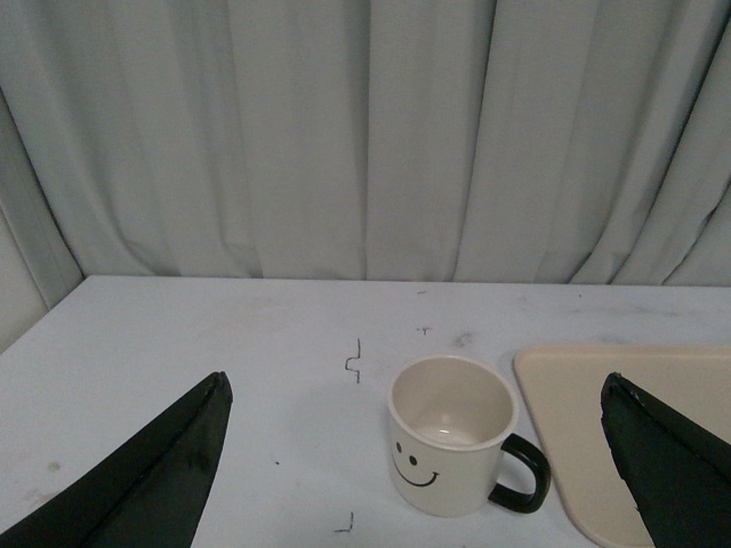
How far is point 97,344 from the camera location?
0.521 m

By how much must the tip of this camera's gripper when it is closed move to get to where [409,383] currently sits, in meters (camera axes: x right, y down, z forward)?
(0.026, 0.060, 0.261)

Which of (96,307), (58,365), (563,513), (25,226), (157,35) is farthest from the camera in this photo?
(96,307)

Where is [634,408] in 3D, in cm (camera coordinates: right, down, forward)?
(5.3, 2.5, 8.8)

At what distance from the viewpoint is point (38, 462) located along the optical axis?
0.385 metres

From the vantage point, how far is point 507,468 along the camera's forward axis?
0.378 meters

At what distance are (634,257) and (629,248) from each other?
15 millimetres

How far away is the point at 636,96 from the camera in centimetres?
47.7

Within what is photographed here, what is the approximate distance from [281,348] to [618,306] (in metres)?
0.427

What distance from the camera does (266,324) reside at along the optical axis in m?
0.548

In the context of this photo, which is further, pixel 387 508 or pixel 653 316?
pixel 653 316

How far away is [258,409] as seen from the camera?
43.6cm

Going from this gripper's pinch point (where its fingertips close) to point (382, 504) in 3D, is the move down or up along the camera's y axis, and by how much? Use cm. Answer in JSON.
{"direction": "down", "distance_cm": 15.2}

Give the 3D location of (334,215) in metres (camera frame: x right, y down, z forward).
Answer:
(-0.038, -0.081, 0.563)

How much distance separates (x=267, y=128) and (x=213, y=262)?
21.2 cm

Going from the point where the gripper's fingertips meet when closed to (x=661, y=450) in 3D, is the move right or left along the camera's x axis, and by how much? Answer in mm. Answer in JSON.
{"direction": "right", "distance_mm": 45}

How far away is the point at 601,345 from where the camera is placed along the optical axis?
0.500 metres

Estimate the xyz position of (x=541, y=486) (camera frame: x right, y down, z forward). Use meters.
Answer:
(0.116, 0.135, 0.297)

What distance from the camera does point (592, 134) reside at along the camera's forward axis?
499 millimetres

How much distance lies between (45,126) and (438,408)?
0.518 metres

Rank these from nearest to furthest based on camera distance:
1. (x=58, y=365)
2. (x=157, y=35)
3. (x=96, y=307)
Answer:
(x=157, y=35), (x=58, y=365), (x=96, y=307)

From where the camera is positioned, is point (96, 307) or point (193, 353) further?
point (96, 307)

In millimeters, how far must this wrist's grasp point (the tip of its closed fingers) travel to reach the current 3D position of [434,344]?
424

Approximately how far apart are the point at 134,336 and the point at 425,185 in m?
0.384

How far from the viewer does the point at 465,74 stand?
46.2 centimetres

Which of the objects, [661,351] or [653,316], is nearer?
[661,351]

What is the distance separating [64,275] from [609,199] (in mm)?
704
